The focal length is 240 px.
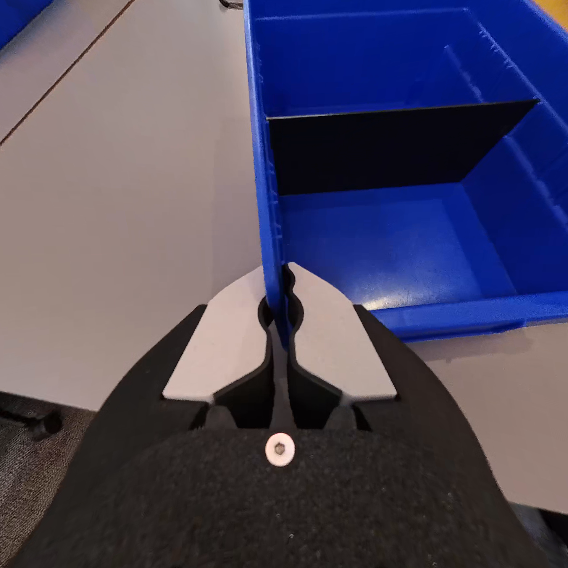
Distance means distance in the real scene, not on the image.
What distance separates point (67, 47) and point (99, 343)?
46.2 cm

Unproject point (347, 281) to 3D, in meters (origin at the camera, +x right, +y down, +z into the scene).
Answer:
(0.053, -0.002, 0.200)

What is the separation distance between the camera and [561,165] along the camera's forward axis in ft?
0.52

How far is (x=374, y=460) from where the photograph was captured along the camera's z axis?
0.05 meters

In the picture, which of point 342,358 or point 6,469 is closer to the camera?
point 342,358

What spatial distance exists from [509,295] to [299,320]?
0.677ft

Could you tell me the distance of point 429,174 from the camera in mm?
226

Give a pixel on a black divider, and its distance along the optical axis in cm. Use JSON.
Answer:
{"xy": [384, 147], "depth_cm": 19.5}

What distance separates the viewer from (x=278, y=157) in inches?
7.63

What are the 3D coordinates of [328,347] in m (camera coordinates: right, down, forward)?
(0.014, 0.020, 0.077)

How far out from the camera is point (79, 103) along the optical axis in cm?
29.4

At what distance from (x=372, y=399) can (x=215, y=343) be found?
0.05 m

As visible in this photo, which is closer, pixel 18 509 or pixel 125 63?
pixel 125 63

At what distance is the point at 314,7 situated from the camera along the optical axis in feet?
0.71

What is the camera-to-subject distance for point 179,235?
0.718 feet

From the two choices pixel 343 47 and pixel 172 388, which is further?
pixel 343 47

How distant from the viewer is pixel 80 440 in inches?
28.68

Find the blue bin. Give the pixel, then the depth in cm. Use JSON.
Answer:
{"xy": [270, 233], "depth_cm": 10.8}
